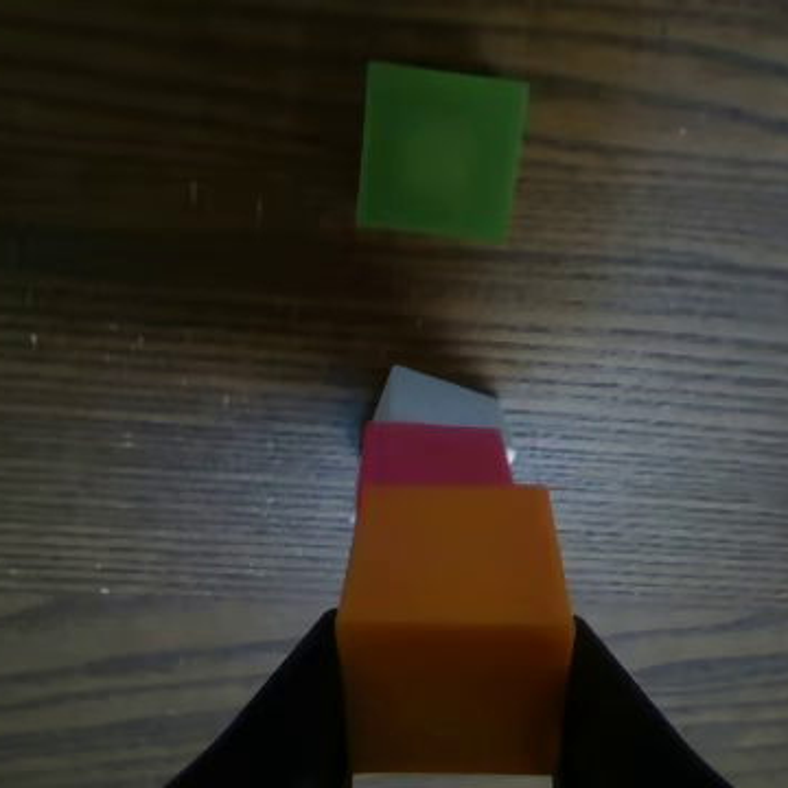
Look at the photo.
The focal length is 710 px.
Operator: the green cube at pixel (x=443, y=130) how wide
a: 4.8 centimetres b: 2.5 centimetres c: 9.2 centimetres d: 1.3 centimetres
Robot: b: 2.5 centimetres
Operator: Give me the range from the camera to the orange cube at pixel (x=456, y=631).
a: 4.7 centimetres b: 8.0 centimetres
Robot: b: 8.0 centimetres
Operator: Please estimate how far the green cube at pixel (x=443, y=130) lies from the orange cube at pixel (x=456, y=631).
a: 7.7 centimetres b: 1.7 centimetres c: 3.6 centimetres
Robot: a: 7.7 centimetres
